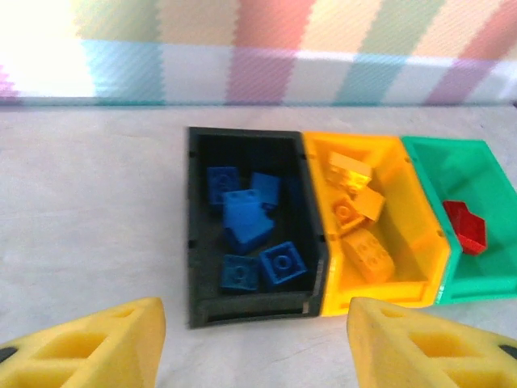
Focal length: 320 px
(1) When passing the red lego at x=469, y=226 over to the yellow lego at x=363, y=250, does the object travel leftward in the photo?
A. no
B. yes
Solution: B. yes
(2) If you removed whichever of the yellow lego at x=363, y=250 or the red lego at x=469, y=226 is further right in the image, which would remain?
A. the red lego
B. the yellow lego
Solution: B. the yellow lego
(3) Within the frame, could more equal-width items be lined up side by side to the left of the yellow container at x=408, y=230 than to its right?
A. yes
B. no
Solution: A. yes
